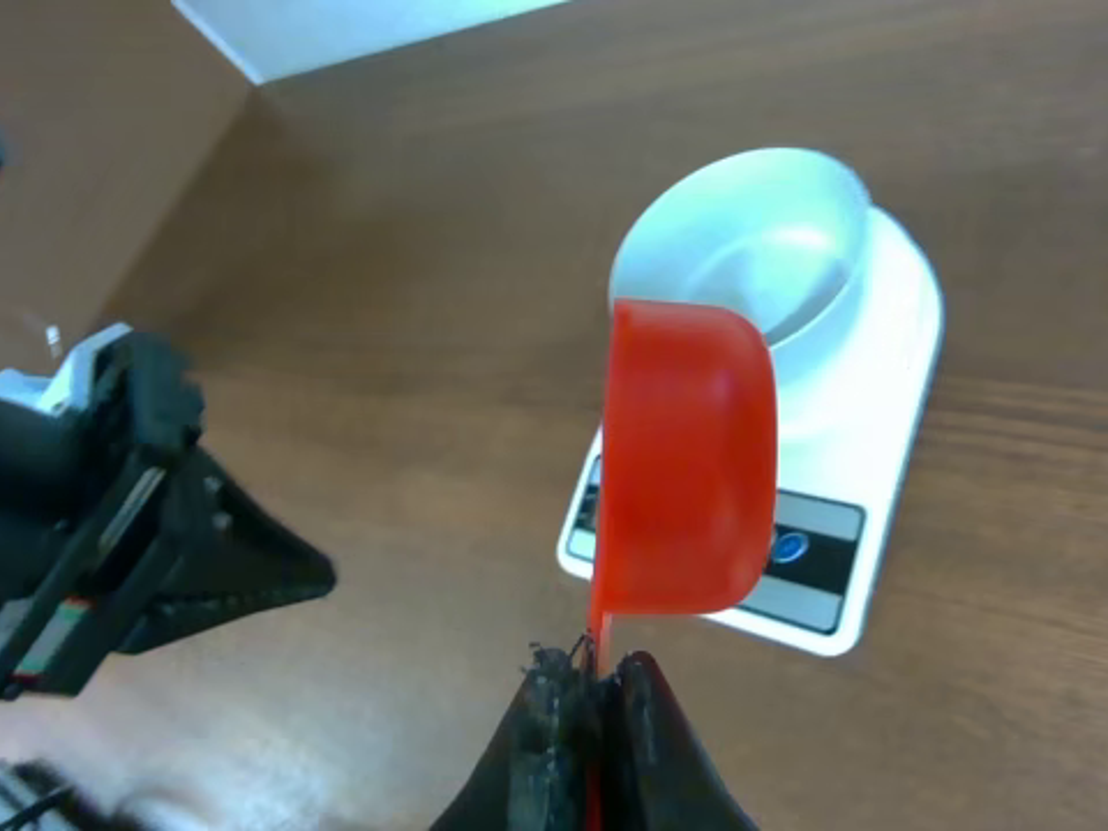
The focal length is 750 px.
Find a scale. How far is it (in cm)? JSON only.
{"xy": [765, 241], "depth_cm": 38.1}
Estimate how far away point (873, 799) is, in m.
0.28
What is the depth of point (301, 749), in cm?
42.0
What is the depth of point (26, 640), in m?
0.22
